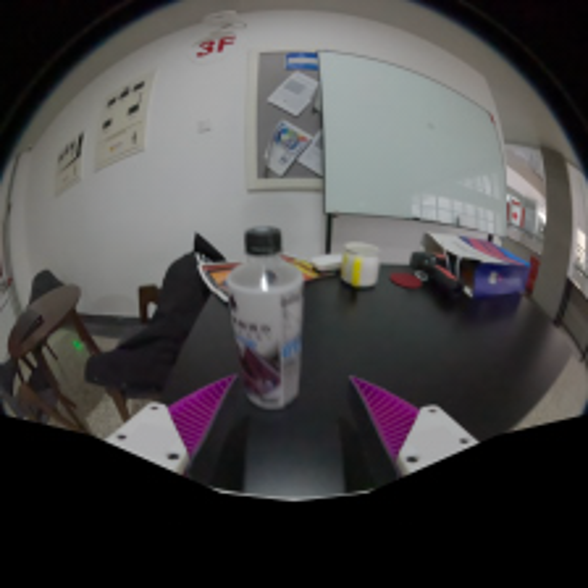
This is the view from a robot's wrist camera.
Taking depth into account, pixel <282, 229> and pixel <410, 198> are 74.9 cm apart.
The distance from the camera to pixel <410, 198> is 83.9 cm.
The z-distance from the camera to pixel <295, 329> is 20.1 cm.
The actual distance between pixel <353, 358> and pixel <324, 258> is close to 34.3 cm.
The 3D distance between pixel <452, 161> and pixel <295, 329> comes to 117.3 cm.
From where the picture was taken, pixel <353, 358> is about 31.4 cm away.
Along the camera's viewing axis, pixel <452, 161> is 76.7 cm out.
